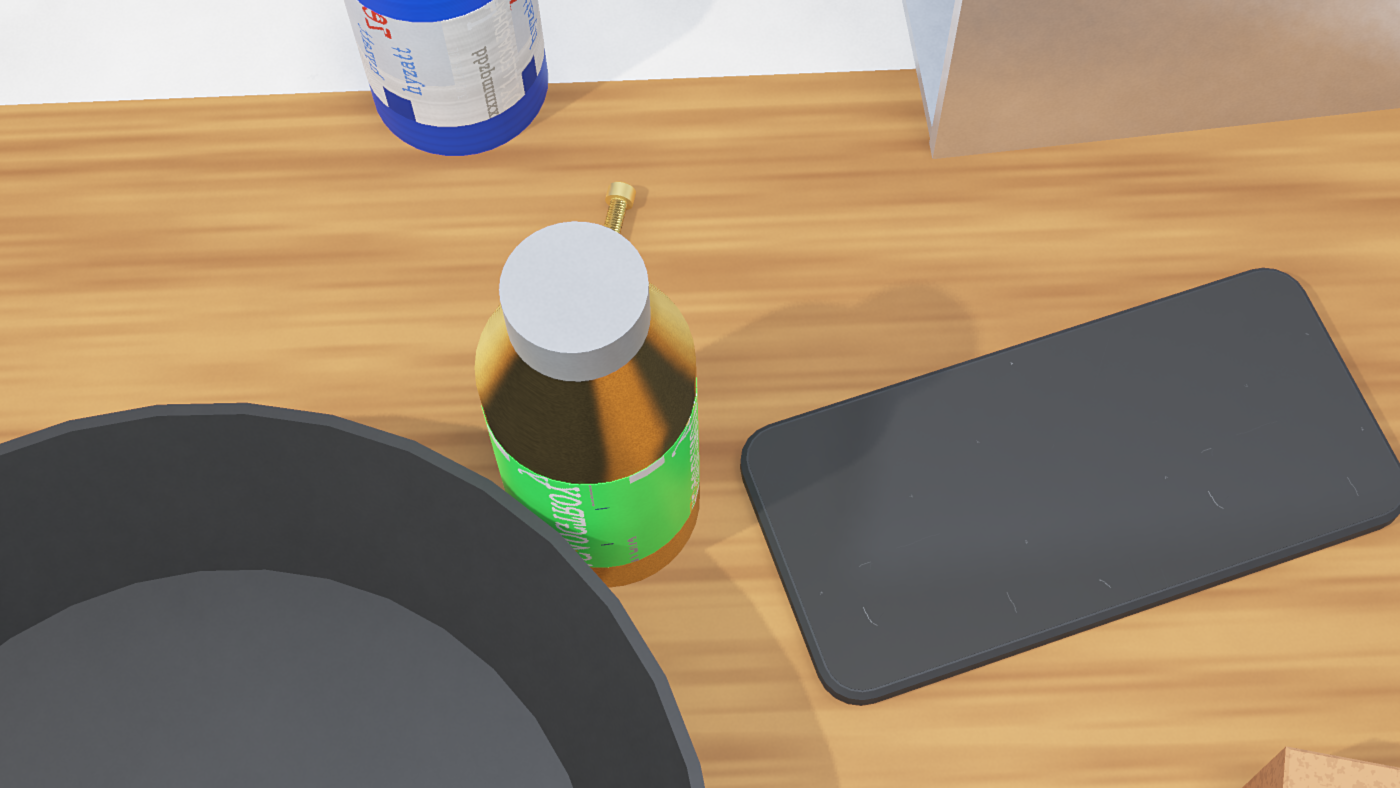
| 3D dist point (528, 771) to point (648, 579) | 57 mm. |
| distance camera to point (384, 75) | 498 mm. |
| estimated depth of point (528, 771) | 447 mm. |
